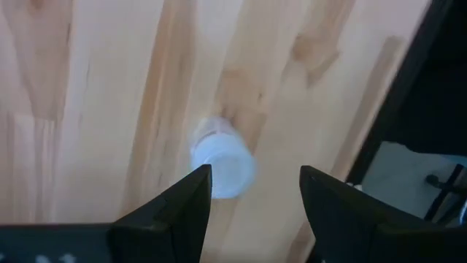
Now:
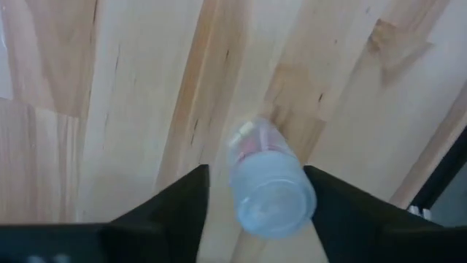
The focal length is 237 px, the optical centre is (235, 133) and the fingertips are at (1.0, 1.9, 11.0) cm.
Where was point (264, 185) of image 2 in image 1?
[215, 155]
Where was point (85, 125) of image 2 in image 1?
[60, 126]
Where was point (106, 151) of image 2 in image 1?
[80, 149]
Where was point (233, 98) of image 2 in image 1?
[189, 99]
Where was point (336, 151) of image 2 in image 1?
[278, 139]
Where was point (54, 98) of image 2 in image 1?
[32, 105]
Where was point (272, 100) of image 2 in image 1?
[221, 99]
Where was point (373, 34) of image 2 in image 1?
[296, 45]
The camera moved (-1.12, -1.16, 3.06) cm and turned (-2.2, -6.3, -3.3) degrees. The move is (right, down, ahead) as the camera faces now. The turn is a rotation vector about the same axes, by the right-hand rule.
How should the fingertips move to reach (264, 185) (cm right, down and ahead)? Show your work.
Match in image 1: (215, 155)
Lens distortion: small
Without the rotation = (215, 155) rotated by (2.2, 6.3, 3.3) degrees = (240, 145)
Disparity in y = 145 - 185 = -40 px
Pixels from centre = 145 - 133 = 12 px
Depth = (focal length · move down - pixels from centre · move ahead) / disparity = (237 · (-1.16) - 12 · 3.06) / (-40) = (-274.92 - 36.72) / (-40) = -311.64 / (-40) = 7.8 cm
Right of the camera = (x - centre x) · depth / focal length = (264 - 235) · 7.8 / 237 = 1.0 cm
Down from the camera = (y - centre y) · depth / focal length = (185 - 133) · 7.8 / 237 = 1.7 cm
Offset = (right, down, depth) - fingertips = (1.0, 1.7, 7.8) - (1.0, 1.9, 11.0) = (0.0, -0.2, -3.2) cm
Would the fingertips close on that exact spot? maybe
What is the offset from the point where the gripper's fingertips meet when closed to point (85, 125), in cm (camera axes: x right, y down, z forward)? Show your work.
Match in image 1: (60, 126)
Lens distortion: small
Without the rotation = (60, 126) rotated by (2.2, 6.3, 3.3) degrees = (98, 109)
Disparity in y = 109 - 125 = -16 px
Pixels from centre = 109 - 133 = -24 px
Depth = (focal length · move down - pixels from centre · move ahead) / disparity = (237 · (-1.16) - (-24) · 3.06) / (-16) = (-274.92 - (-73.44)) / (-16) = -201.48 / (-16) = 12.6 cm
Right of the camera = (x - centre x) · depth / focal length = (85 - 235) · 12.6 / 237 = -8.0 cm
Down from the camera = (y - centre y) · depth / focal length = (125 - 133) · 12.6 / 237 = -0.4 cm
Offset = (right, down, depth) - fingertips = (-8.0, -0.4, 12.6) - (1.0, 1.9, 11.0) = (-9.0, -2.3, 1.6) cm
Would the fingertips close on that exact spot? no
